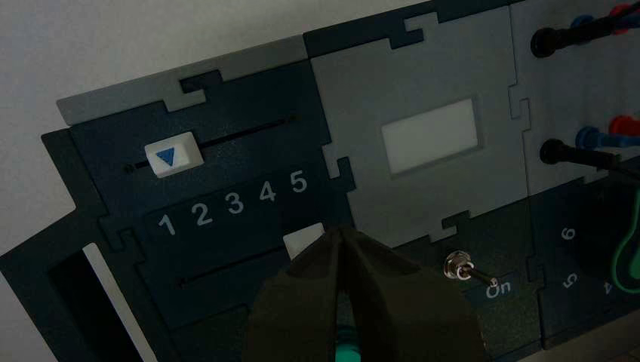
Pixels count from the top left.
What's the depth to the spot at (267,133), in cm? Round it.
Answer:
14 cm.
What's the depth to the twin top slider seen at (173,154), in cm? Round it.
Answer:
12 cm.
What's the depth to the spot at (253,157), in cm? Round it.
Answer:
14 cm.
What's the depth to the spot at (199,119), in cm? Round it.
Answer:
13 cm.
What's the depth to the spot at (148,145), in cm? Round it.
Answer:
12 cm.
